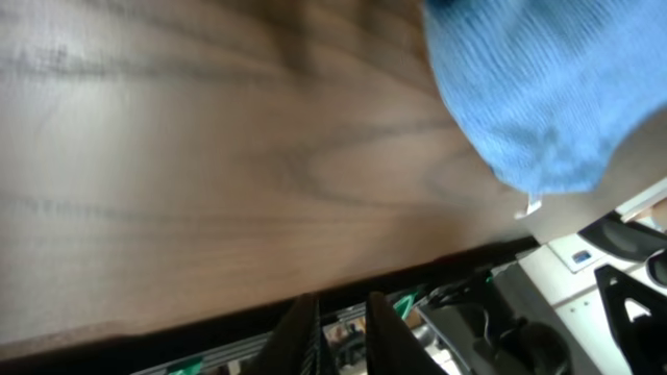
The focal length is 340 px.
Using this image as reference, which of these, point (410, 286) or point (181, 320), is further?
point (410, 286)

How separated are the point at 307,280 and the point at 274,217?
4.39 inches

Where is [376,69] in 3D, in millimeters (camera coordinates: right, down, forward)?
(14, -41, 116)

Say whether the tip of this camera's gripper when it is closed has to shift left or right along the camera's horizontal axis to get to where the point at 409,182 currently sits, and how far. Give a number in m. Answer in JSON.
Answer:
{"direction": "right", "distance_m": 0.044}

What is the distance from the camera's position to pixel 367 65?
113 mm

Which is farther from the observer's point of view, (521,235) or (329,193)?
(521,235)

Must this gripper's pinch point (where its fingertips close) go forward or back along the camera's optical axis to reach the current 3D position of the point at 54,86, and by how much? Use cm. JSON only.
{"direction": "back", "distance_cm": 1.7}

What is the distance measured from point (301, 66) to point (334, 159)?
0.175 ft

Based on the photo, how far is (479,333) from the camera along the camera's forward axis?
416 mm

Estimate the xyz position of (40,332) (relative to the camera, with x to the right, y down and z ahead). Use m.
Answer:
(-0.141, 0.069, 0.160)

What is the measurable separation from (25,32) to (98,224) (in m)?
0.07

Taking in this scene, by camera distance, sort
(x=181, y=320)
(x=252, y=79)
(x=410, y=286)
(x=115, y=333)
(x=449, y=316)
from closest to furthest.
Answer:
(x=252, y=79), (x=115, y=333), (x=181, y=320), (x=410, y=286), (x=449, y=316)

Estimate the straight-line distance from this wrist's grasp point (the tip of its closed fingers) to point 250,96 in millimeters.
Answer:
67

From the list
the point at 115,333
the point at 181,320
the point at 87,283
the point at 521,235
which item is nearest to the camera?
the point at 87,283

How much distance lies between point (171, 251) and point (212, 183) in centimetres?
4.7

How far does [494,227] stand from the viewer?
0.39 meters

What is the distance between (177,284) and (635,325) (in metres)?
0.35

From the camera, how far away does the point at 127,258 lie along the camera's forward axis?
0.467ft

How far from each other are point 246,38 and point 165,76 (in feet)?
0.08

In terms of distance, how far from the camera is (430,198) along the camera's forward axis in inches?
9.21

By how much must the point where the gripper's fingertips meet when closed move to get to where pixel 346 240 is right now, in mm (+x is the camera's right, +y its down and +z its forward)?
(8, 2, 135)

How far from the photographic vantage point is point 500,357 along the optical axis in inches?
15.36

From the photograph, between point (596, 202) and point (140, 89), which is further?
point (596, 202)

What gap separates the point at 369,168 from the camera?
6.57 inches

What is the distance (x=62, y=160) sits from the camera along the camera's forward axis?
94 mm

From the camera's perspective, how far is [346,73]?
0.369 ft

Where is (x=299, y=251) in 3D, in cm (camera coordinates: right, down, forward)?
(-2.3, 4.0, 21.1)
